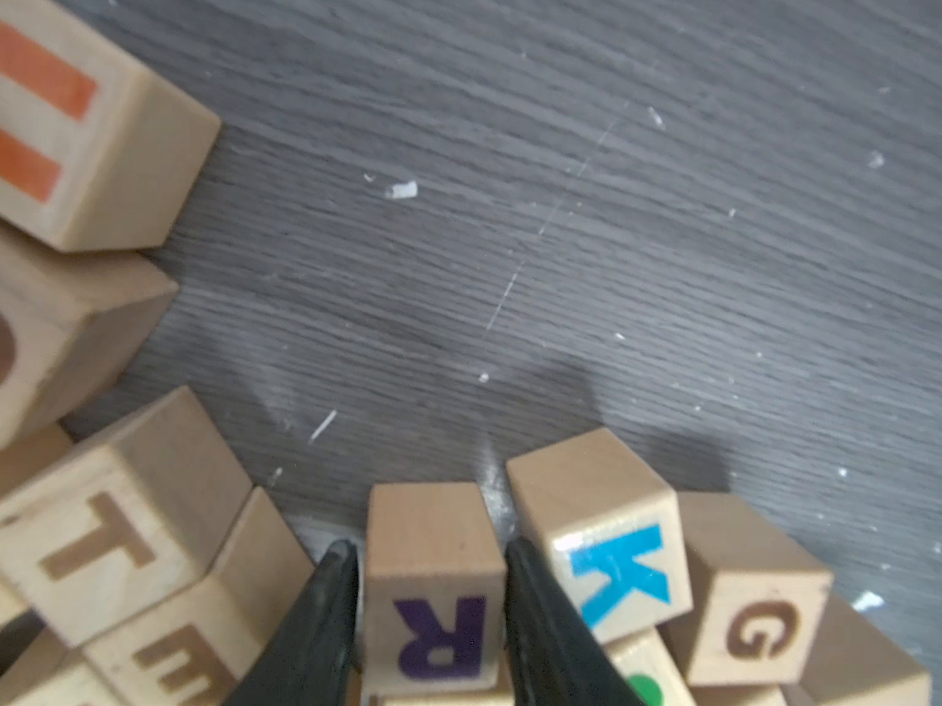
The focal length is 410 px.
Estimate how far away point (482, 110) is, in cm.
9.1
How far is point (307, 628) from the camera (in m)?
0.071
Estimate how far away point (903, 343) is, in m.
0.115
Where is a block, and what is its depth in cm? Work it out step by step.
Location: (111, 530)
Endpoints: (73, 450), (168, 596)
Span in pixels = √((168 − 73)² + (596 − 450)²) = 174 px
True span ≈ 3.0 cm
Depth = focal length × true span ÷ span in pixels = 410 × 3.0 ÷ 174 = 7.1 cm
